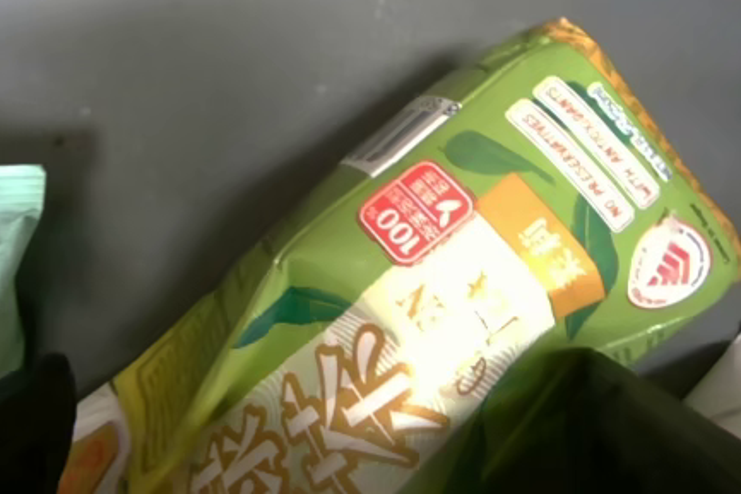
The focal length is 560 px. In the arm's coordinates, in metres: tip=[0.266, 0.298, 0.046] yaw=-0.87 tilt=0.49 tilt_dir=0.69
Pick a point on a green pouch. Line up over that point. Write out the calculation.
Green pouch: pixel (310, 349)
Where the gripper would land: (307, 384)
Gap right in the picture ~ 0.001 m
Gap up in the picture ~ 0.010 m
Picture right, in the arm's axes = (cos(yaw), sin(yaw)) = (cos(-0.87), sin(-0.87)) = (0.645, -0.764)
Picture up, in the arm's axes = (-sin(yaw), cos(yaw)) = (0.764, 0.645)
Move = gap right * picture right + gap up * picture up = 0.001 * (0.645, -0.764) + 0.010 * (0.764, 0.645) = (0.008, 0.006) m
Target = tip + move = (0.266, 0.298) + (0.008, 0.006) = (0.274, 0.304) m
Distance to move = sqrt(0.008**2 + 0.006**2) = 0.010 m
Lined up to begin with (within 0.02 m)? 0.010 < 0.02, so yes
